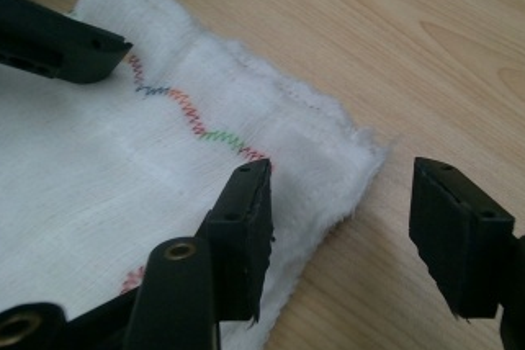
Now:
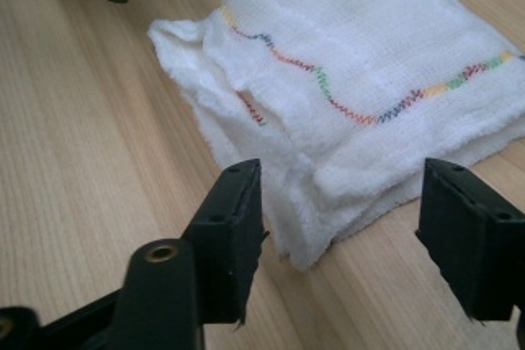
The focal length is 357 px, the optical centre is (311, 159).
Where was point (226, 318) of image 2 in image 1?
on the gripper
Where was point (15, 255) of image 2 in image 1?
out of view
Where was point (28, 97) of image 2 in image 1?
out of view
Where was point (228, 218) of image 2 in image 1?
on the gripper
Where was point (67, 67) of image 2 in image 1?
out of view
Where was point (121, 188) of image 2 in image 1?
out of view
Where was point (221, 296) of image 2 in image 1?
on the gripper
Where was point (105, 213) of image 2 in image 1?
out of view
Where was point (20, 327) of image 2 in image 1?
on the gripper
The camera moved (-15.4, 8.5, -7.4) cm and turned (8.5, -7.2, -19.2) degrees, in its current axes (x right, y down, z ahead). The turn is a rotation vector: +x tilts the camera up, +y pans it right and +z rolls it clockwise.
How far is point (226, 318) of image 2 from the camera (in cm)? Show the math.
Same point in image 1: it moves with the camera, so can't triangulate
Depth by eye ≈ 7.3 cm
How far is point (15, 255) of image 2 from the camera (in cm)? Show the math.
Same point in image 1: out of view, so can't triangulate
Depth by eye ≈ 13.0 cm
